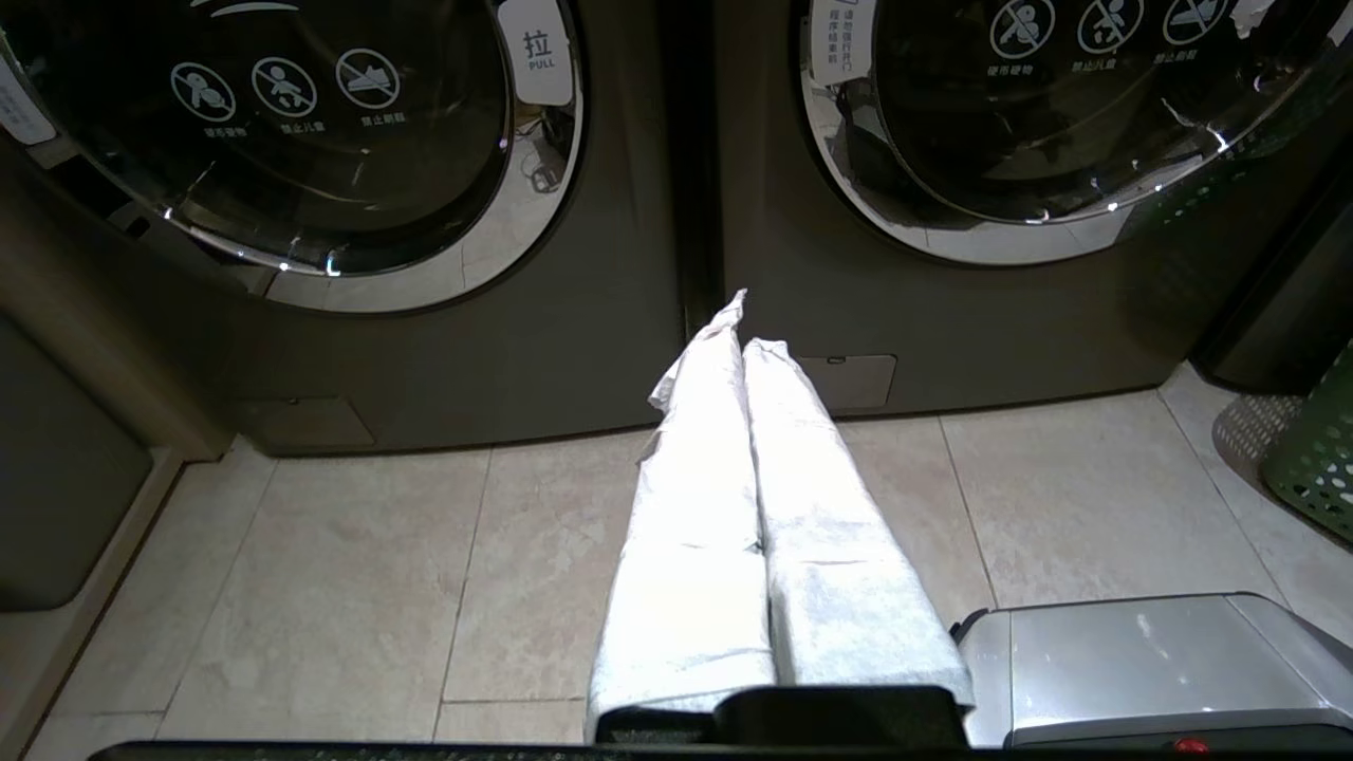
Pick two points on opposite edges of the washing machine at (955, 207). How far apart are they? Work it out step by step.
Actual size ~ 66.7 cm
Opposite edges: (721, 207), (1298, 207)
Size in pixels = 1298 - 721 = 577 px
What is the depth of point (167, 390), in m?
0.94
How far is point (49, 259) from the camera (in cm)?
76.2
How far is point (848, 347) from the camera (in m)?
0.91
